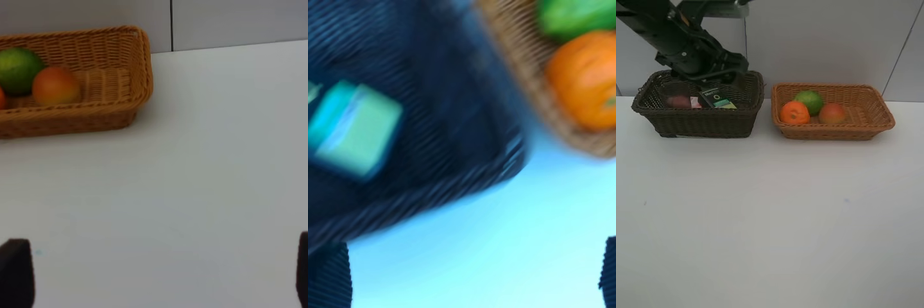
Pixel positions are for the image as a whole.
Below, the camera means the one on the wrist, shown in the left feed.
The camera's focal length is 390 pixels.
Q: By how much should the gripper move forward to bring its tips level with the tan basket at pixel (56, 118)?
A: Around 13.9 in to go.
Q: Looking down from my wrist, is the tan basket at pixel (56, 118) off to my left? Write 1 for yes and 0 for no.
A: 1
